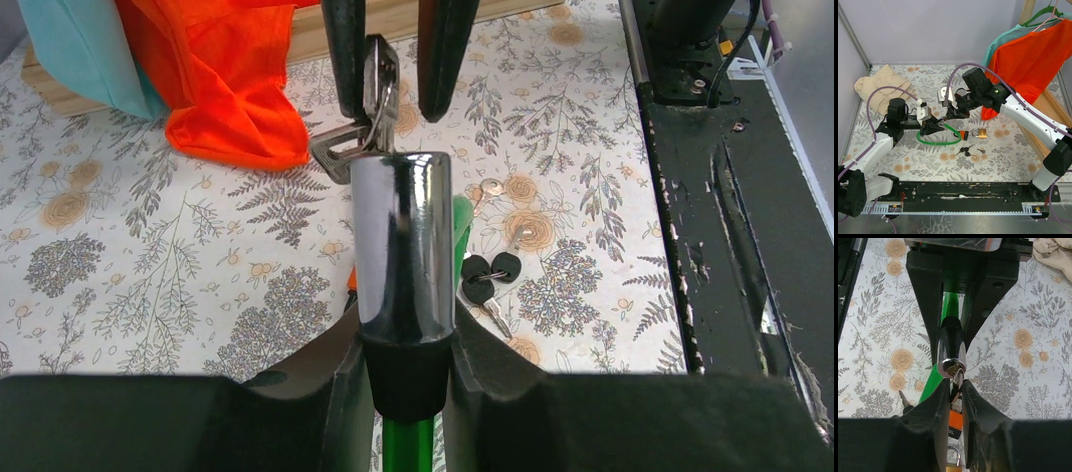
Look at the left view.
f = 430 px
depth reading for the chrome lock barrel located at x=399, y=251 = 9 centimetres
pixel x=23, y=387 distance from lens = 3 centimetres
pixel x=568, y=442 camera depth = 3 centimetres
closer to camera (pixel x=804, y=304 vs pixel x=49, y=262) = Pixel x=804, y=304
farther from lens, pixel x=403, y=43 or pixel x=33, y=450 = Pixel x=403, y=43
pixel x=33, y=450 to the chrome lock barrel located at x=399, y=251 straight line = 6 centimetres
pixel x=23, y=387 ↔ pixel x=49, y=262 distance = 43 centimetres
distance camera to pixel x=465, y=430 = 8 centimetres
